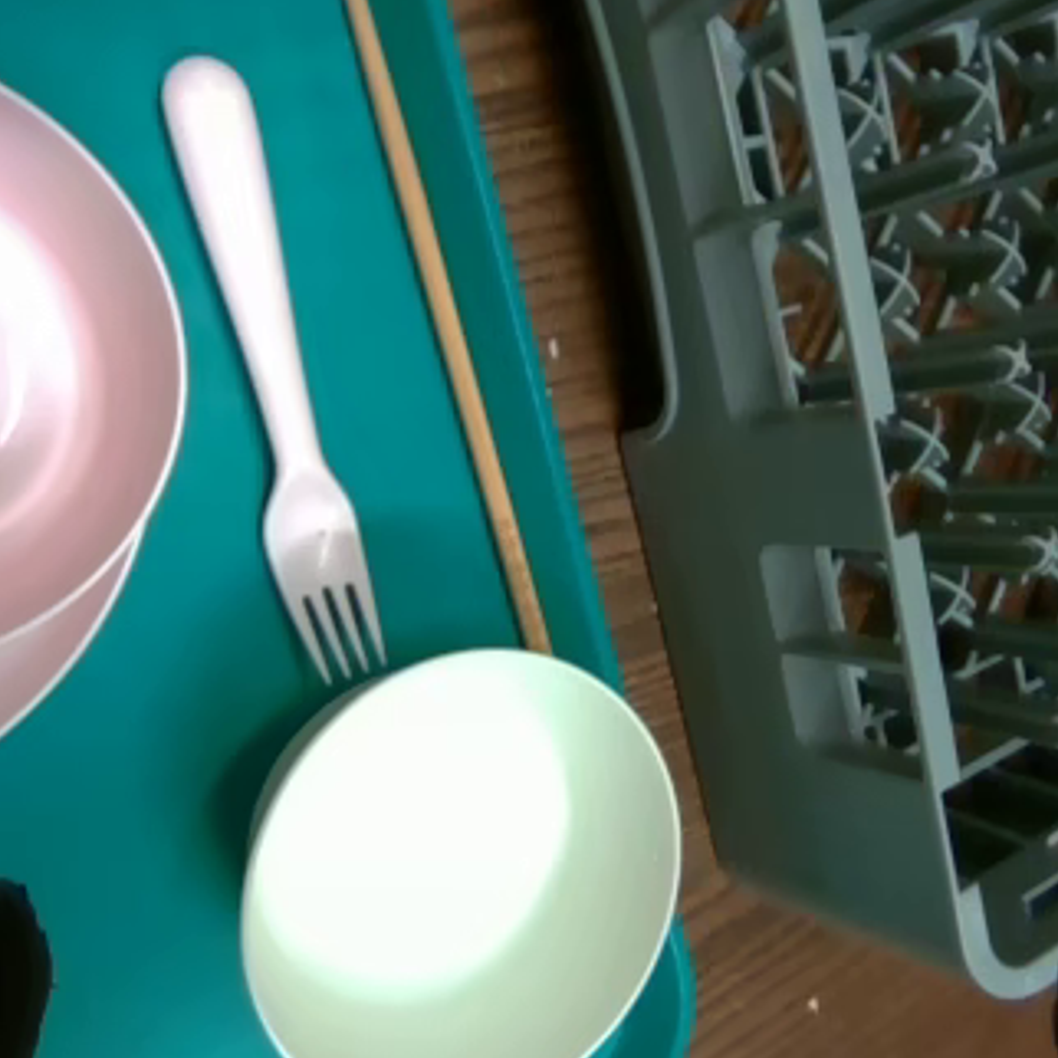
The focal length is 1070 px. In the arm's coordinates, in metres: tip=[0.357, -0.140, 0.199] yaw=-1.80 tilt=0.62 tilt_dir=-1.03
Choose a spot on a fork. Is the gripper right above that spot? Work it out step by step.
Fork: at (307, 524)
Spot straight below the gripper: (192, 659)
Offset right in the picture ≈ 0.028 m
Offset up in the picture ≈ 0.035 m
Picture right, in the arm's axes = (cos(yaw), sin(yaw)) = (cos(-1.80), sin(-1.80)) = (-0.227, -0.974)
Picture up, in the arm's axes = (-sin(yaw), cos(yaw)) = (0.974, -0.227)
Move = offset right × picture right + offset up × picture up = 0.028 × (-0.227, -0.974) + 0.035 × (0.974, -0.227) = (0.028, -0.035) m
New position = tip + move = (0.357, -0.140) + (0.028, -0.035) = (0.385, -0.175) m
Distance to move = √(0.028² + (-0.035)²) = 0.045 m
Lined up (within 0.02 m)? 0.045 ≥ 0.02, so no
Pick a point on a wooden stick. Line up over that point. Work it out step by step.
Wooden stick: at (474, 409)
Spot straight below the gripper: (192, 659)
Offset right in the picture ≈ 0.077 m
Offset up in the picture ≈ 0.068 m
Picture right, in the arm's axes = (cos(yaw), sin(yaw)) = (cos(-1.80), sin(-1.80)) = (-0.227, -0.974)
Picture up, in the arm's axes = (-sin(yaw), cos(yaw)) = (0.974, -0.227)
Move = offset right × picture right + offset up × picture up = 0.077 × (-0.227, -0.974) + 0.068 × (0.974, -0.227) = (0.049, -0.090) m
New position = tip + move = (0.357, -0.140) + (0.049, -0.090) = (0.406, -0.230) m
Distance to move = √(0.049² + (-0.090)²) = 0.102 m
Lined up already (within 0.02 m)? 0.102 ≥ 0.02, so no
